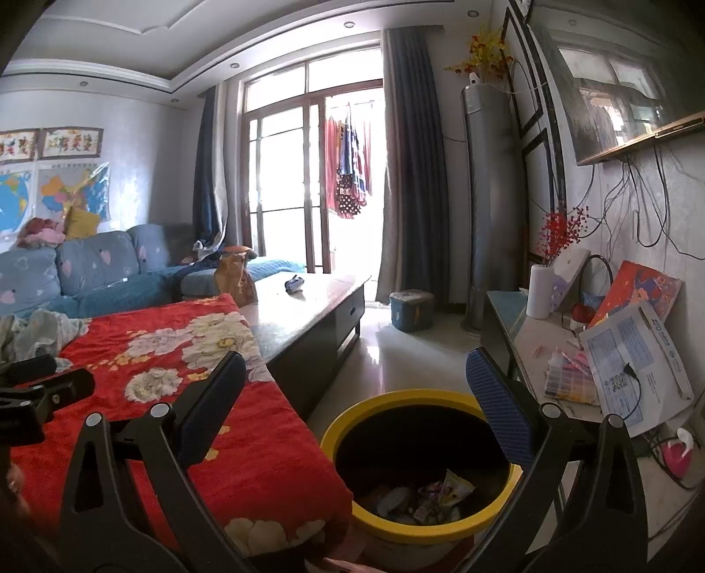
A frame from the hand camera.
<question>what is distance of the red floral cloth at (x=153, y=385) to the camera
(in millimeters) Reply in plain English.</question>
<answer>The distance from the camera to the red floral cloth at (x=153, y=385) is 310 mm.</answer>
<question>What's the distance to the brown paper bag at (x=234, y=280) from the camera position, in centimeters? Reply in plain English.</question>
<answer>The z-distance from the camera to the brown paper bag at (x=234, y=280) is 117.1 cm.</answer>
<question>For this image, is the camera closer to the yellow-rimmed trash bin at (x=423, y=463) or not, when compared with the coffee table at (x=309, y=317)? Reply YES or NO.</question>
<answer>YES.</answer>
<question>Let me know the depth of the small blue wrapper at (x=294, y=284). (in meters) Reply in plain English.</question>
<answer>The small blue wrapper at (x=294, y=284) has a depth from the camera of 1.457 m.</answer>
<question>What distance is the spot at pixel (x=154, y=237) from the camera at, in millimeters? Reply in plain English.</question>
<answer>Looking through the camera, the spot at pixel (x=154, y=237) is about 2477 mm away.</answer>
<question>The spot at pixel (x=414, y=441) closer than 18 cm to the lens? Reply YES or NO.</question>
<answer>NO.</answer>
